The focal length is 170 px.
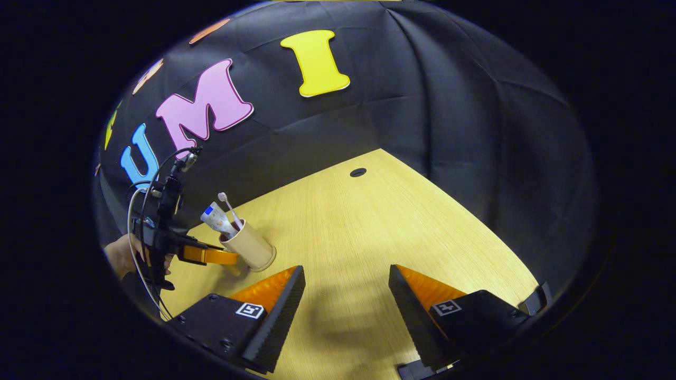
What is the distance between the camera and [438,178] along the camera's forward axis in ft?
1.820

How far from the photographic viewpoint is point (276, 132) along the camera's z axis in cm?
49.6

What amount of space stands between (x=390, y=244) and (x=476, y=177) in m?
0.441

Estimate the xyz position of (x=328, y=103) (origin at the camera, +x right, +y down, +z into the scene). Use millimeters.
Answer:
(-32, -334, 469)

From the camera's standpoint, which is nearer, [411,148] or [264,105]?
[264,105]

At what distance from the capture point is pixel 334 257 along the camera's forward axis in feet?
0.894

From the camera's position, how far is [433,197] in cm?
31.1

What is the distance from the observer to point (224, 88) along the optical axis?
33.6 centimetres

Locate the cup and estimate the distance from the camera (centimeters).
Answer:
(250, 245), 29.2 centimeters

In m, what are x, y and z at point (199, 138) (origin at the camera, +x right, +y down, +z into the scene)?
(-0.476, -0.223, 0.402)

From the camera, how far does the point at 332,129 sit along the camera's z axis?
0.535 metres

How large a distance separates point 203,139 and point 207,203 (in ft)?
1.115

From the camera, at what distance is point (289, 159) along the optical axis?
57.5 cm

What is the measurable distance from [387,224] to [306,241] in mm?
165

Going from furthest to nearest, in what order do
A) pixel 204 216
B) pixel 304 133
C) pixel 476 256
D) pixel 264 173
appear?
pixel 264 173 → pixel 304 133 → pixel 204 216 → pixel 476 256

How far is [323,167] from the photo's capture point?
2.055 ft

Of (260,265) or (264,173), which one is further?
(264,173)

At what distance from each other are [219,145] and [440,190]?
2.191 feet
